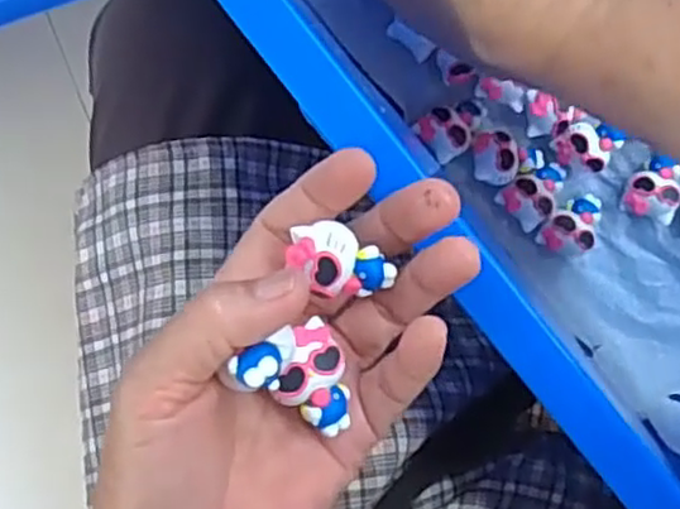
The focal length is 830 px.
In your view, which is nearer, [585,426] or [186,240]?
[585,426]

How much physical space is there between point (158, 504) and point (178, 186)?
16.0cm

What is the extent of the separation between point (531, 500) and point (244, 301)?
197 mm

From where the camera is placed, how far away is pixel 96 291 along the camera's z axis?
376mm

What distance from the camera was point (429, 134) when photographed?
1.329 feet

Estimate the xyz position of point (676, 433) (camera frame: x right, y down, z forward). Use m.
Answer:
(0.159, 0.085, 0.399)

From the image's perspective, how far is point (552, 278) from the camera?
1.401ft

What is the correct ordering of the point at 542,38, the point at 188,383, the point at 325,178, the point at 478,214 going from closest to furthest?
the point at 188,383
the point at 325,178
the point at 542,38
the point at 478,214

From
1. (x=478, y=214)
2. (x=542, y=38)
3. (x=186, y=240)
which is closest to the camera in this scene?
(x=542, y=38)

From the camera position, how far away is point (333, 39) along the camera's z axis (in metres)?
0.404

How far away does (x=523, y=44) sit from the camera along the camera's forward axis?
11.76 inches

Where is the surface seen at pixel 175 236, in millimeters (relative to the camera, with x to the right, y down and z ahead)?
(-70, -8, 352)

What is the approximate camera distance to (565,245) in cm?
41.0

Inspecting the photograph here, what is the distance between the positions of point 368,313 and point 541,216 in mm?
163

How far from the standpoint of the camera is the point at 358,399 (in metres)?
0.273

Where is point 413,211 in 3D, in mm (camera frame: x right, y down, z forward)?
(23, -13, 254)

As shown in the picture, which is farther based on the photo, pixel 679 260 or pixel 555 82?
pixel 679 260

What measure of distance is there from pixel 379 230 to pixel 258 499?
9.1cm

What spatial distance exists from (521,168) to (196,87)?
0.162m

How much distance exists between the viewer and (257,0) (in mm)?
275

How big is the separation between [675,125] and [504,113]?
0.140 meters

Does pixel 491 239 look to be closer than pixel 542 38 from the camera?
No

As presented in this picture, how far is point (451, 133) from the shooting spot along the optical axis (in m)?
0.401
